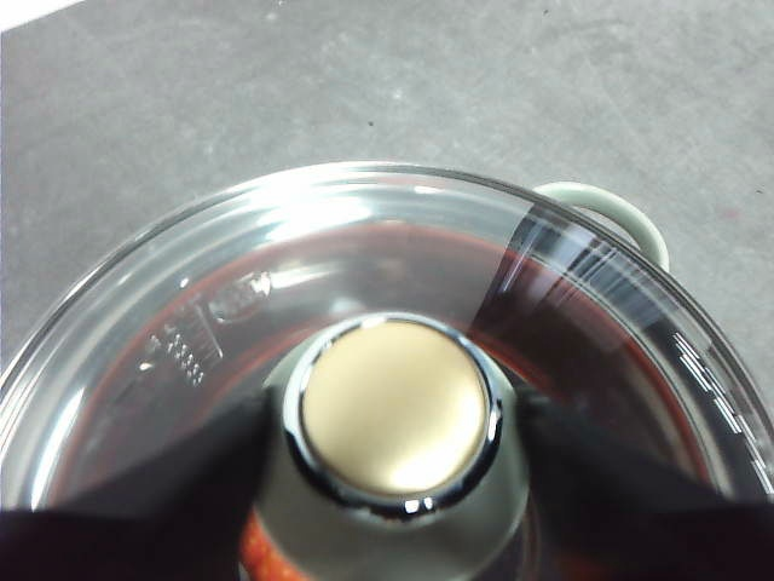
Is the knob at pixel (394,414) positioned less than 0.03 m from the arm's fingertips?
yes

